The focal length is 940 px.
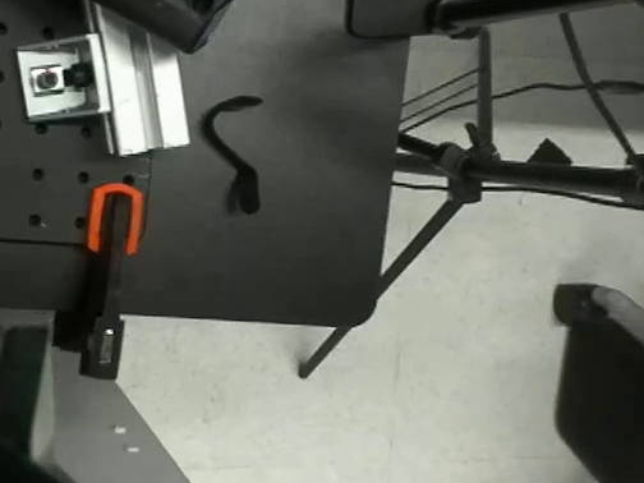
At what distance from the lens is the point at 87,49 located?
0.470m

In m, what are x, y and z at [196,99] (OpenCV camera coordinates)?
(-0.071, -0.080, 0.526)

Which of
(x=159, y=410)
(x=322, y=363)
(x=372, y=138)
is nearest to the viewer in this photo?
(x=372, y=138)

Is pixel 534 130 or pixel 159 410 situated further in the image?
pixel 534 130

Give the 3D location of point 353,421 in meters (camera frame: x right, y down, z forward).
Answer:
(0.041, 0.258, 1.376)

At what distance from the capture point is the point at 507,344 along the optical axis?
57.39 inches

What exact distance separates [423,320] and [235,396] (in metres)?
0.298

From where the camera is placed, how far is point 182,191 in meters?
0.528

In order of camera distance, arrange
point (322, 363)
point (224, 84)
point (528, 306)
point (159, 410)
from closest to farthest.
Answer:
point (224, 84)
point (159, 410)
point (322, 363)
point (528, 306)

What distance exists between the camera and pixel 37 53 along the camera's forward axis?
48.2cm

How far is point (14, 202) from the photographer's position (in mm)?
489

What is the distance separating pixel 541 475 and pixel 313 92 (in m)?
1.105

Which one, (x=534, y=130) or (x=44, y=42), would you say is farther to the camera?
(x=534, y=130)

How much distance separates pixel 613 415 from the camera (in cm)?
15.5

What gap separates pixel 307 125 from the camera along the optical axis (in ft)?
1.810

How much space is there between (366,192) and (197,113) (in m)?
0.113

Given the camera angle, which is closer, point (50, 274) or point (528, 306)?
point (50, 274)

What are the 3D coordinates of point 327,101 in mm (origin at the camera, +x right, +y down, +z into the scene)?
(2, -81, 554)

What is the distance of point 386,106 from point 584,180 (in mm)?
239

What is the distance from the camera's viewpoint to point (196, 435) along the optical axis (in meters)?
1.279

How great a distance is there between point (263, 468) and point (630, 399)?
1.221 m

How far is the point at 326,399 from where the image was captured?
135.5cm
